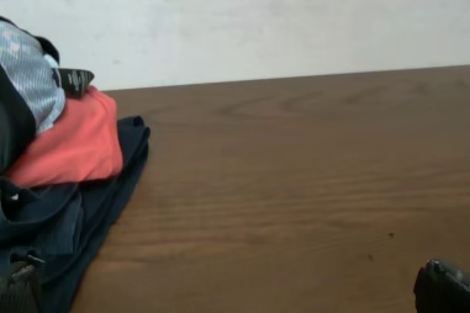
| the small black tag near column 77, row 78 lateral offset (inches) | 5 left |
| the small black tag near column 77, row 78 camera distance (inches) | 14 |
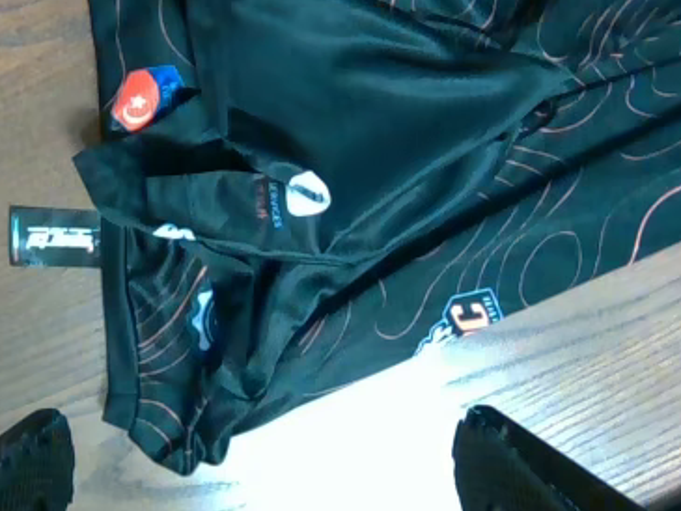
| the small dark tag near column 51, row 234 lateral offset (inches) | 4 left |
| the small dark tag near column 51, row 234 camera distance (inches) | 12 |
